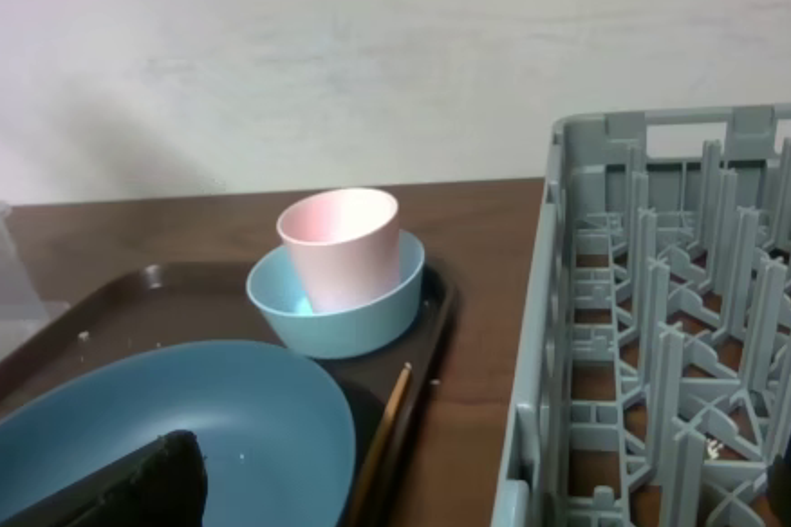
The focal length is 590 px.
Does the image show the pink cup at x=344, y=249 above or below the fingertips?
above
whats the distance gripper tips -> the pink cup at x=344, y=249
263mm
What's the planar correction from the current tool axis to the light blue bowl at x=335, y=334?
91mm left / 116mm down
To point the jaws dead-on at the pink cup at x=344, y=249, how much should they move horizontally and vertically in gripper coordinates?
81mm left / 62mm down
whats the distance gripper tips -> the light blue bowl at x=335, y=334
280mm
